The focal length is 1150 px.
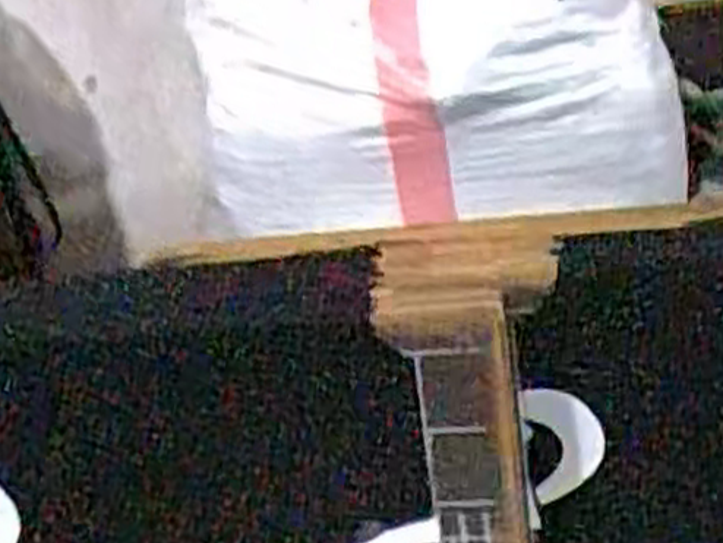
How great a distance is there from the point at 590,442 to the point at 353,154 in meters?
0.46

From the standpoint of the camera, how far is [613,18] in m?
1.28

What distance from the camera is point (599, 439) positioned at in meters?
1.40

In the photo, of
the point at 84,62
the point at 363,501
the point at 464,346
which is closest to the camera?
the point at 464,346

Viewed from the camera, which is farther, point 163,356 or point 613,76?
point 163,356

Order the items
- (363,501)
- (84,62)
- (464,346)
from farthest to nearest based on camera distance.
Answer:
(84,62), (363,501), (464,346)

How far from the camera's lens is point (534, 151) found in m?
1.34

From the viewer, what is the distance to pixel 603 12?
50.69 inches

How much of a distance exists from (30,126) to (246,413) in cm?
100.8

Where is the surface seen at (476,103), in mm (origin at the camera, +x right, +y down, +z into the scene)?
(130, -190, 1290)

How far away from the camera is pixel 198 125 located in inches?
84.06

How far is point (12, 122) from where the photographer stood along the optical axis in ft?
7.17

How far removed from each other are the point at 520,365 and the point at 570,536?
28.8 cm

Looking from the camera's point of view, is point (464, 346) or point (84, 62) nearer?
point (464, 346)

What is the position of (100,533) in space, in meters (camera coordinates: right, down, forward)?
(-0.328, 0.329, 1.484)

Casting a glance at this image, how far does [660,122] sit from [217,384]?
0.62 meters

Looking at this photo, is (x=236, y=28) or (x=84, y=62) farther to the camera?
(x=84, y=62)

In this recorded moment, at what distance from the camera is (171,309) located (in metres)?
1.42

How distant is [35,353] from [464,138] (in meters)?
0.59

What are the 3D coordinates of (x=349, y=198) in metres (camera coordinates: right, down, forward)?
(-0.015, -0.091, 1.431)

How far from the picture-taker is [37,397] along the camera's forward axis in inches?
57.00

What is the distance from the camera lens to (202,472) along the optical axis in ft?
4.66

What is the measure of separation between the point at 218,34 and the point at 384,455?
21.83 inches
